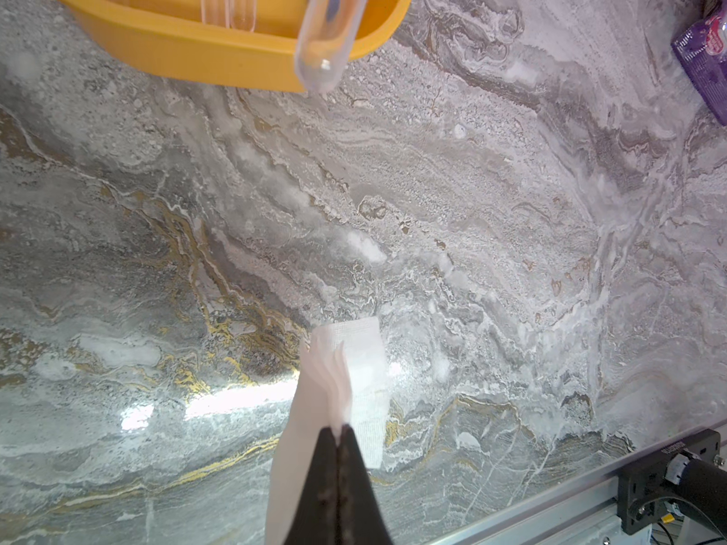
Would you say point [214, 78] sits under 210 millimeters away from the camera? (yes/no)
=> yes
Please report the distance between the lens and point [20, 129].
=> 130 millimeters from the camera.
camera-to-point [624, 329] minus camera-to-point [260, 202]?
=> Point [624, 329] is farther by 174 millimeters.
